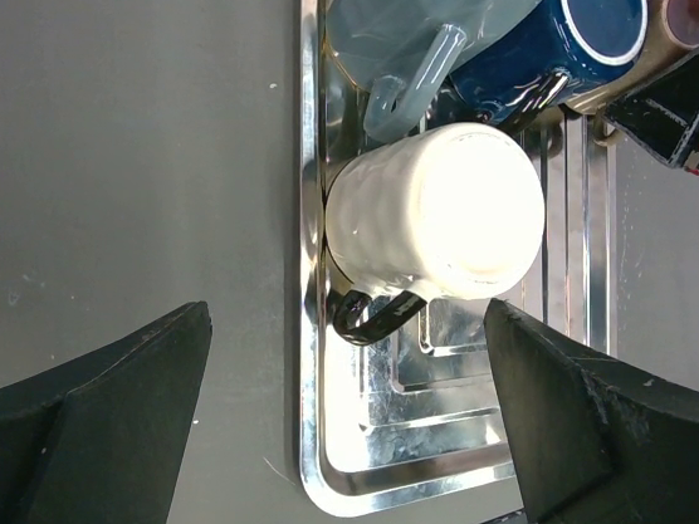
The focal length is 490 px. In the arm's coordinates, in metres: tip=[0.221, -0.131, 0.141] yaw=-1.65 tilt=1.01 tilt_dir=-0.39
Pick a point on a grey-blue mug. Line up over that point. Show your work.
Grey-blue mug: at (412, 11)
Going straight down, the gripper lands at: (243, 301)
Error right in the image ≈ 0.057 m
Error up in the image ≈ 0.134 m
Image right, in the arm's axes = (cos(yaw), sin(yaw)) = (cos(-1.65), sin(-1.65)) = (-0.079, -0.997)
Image up, in the arm's axes = (-sin(yaw), cos(yaw)) = (0.997, -0.079)
Move = error right × image right + error up × image up = 0.057 × (-0.079, -0.997) + 0.134 × (0.997, -0.079) = (0.129, -0.067) m
Goal = tip + move = (0.221, -0.131) + (0.129, -0.067) = (0.350, -0.198) m
Length of the move = √(0.129² + (-0.067)²) = 0.145 m
Lined up already (within 0.02 m)? 0.145 ≥ 0.02, so no
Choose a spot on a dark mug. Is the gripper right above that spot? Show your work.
Dark mug: at (580, 42)
Going straight down, the gripper lands at: (243, 301)
Error right in the image ≈ 0.152 m
Error up in the image ≈ 0.134 m
Image right, in the arm's axes = (cos(yaw), sin(yaw)) = (cos(-1.65), sin(-1.65)) = (-0.079, -0.997)
Image up, in the arm's axes = (-sin(yaw), cos(yaw)) = (0.997, -0.079)
Move = error right × image right + error up × image up = 0.152 × (-0.079, -0.997) + 0.134 × (0.997, -0.079) = (0.122, -0.162) m
Goal = tip + move = (0.221, -0.131) + (0.122, -0.162) = (0.343, -0.293) m
Length of the move = √(0.122² + (-0.162)²) = 0.203 m
Lined up (within 0.02 m)? 0.203 ≥ 0.02, so no
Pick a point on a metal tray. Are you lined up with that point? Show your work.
Metal tray: at (401, 425)
Going straight down, the gripper lands at: (243, 301)
Error right in the image ≈ 0.102 m
Error up in the image ≈ -0.079 m
Image right, in the arm's axes = (cos(yaw), sin(yaw)) = (cos(-1.65), sin(-1.65)) = (-0.079, -0.997)
Image up, in the arm's axes = (-sin(yaw), cos(yaw)) = (0.997, -0.079)
Move = error right × image right + error up × image up = 0.102 × (-0.079, -0.997) + (-0.079) × (0.997, -0.079) = (-0.087, -0.095) m
Goal = tip + move = (0.221, -0.131) + (-0.087, -0.095) = (0.134, -0.226) m
Length of the move = √((-0.087)² + (-0.095)²) = 0.129 m
Lined up (within 0.02 m)? 0.129 ≥ 0.02, so no
